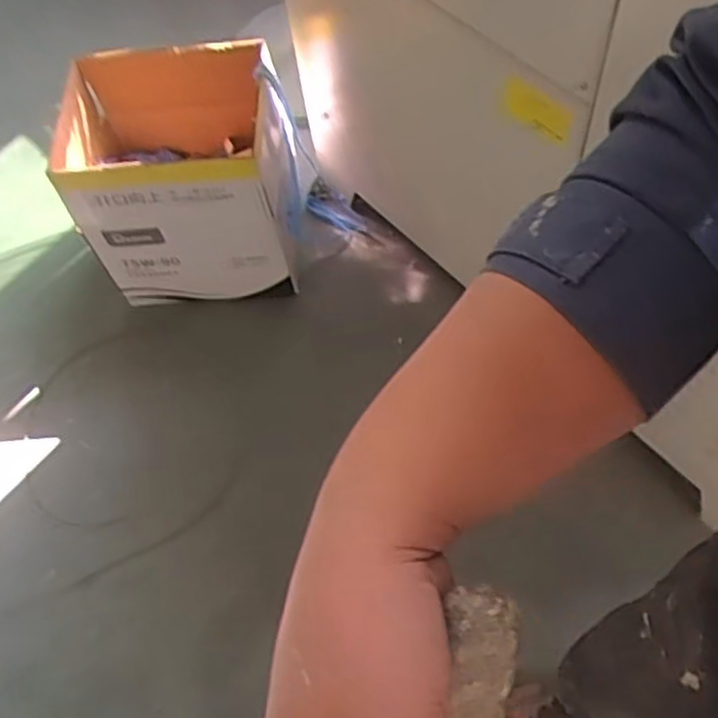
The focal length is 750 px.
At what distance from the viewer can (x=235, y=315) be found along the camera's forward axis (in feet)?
4.937

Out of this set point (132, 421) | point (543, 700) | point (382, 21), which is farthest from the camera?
point (132, 421)

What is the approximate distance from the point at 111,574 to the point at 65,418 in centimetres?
32.6

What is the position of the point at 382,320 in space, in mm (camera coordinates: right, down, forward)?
(46, -74, 1452)

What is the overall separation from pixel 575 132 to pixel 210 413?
0.852 meters

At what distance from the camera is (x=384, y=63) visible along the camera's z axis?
124.8cm

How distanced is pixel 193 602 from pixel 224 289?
0.590 meters

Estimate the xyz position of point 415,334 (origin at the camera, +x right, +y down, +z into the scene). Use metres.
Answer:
(0.108, -0.047, 1.437)

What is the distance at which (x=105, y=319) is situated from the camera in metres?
1.535

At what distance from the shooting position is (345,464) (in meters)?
0.269

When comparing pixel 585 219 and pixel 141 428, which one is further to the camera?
pixel 141 428

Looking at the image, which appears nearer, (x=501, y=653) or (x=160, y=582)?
(x=501, y=653)

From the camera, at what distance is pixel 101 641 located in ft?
4.155

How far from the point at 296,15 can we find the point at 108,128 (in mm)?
443

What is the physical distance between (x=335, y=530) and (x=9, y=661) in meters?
1.185

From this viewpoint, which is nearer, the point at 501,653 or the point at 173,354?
the point at 501,653

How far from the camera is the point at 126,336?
152.3cm

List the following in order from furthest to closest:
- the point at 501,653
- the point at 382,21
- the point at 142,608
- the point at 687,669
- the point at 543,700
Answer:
the point at 142,608
the point at 382,21
the point at 543,700
the point at 687,669
the point at 501,653

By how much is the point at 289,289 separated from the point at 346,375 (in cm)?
23.3

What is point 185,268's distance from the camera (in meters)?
1.429

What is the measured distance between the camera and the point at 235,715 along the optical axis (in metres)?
1.068

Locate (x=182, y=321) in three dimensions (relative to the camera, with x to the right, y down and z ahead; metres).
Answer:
(-0.353, -0.074, 1.508)

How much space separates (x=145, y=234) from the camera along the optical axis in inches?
53.52
